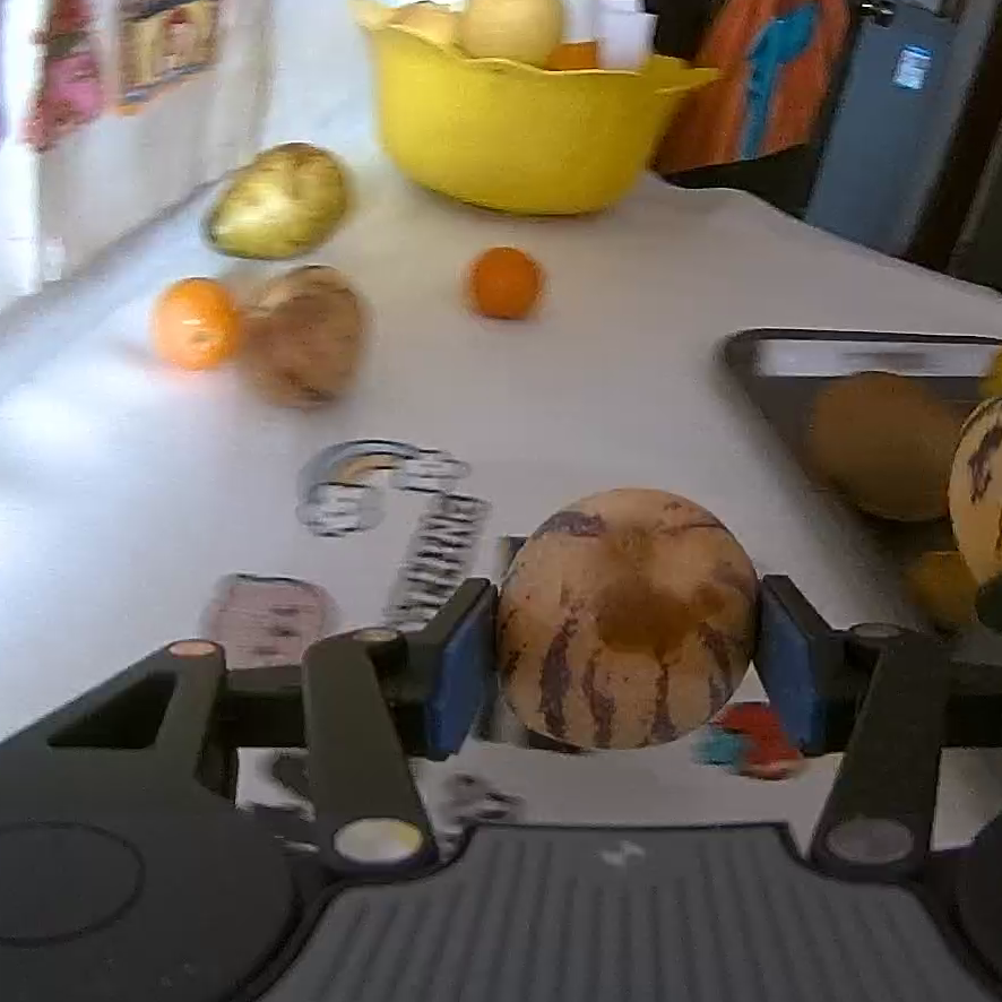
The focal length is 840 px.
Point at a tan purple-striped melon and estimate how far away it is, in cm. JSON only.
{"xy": [625, 618], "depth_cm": 13.5}
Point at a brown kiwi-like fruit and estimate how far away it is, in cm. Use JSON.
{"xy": [882, 441], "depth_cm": 28.2}
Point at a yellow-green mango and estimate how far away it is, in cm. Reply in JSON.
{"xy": [276, 201], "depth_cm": 33.8}
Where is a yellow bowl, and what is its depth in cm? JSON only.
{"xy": [526, 131], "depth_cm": 41.7}
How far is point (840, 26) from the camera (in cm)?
130.0
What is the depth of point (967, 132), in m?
2.239
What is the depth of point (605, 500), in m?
0.154
